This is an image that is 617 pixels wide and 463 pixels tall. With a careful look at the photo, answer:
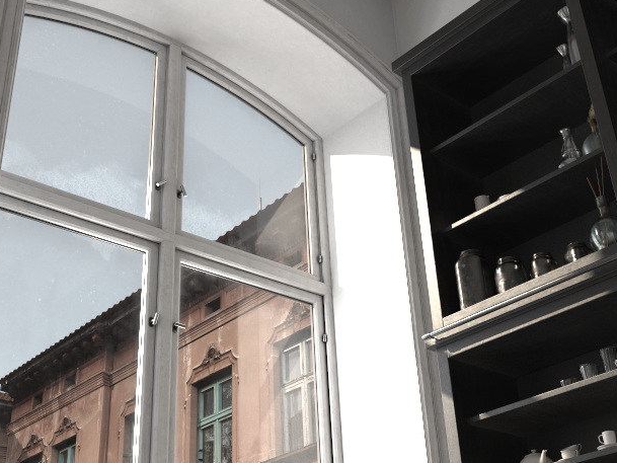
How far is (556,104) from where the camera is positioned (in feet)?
11.0

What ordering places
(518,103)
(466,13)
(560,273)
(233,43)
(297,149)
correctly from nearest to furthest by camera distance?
(560,273), (518,103), (466,13), (233,43), (297,149)

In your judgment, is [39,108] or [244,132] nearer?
[39,108]

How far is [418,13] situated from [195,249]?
1.74 meters

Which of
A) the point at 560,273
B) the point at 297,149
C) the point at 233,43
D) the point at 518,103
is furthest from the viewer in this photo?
the point at 297,149

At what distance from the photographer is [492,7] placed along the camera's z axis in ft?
11.4

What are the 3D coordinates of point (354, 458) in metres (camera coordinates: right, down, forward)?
(0.19, 0.94, 3.76)

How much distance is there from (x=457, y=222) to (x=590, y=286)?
0.70 m

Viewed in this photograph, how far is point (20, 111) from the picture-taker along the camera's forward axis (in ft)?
11.4

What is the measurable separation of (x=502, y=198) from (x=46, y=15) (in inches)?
79.3

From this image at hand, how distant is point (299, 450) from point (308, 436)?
9 centimetres

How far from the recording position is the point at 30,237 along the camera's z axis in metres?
3.28

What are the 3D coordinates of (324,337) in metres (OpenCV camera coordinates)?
(0.07, 0.48, 4.05)

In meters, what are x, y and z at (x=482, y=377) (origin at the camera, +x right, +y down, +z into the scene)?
(0.63, 0.52, 3.25)

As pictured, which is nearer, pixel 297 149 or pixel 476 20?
pixel 476 20

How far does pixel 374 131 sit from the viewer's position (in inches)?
168

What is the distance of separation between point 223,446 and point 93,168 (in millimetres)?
1206

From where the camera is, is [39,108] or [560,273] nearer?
[560,273]

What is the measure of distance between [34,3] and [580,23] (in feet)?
7.13

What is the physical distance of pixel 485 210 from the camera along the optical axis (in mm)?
3293

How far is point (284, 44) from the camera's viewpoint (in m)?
4.15

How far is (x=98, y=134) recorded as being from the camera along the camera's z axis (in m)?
3.68

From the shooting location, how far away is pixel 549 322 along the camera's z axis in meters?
2.92
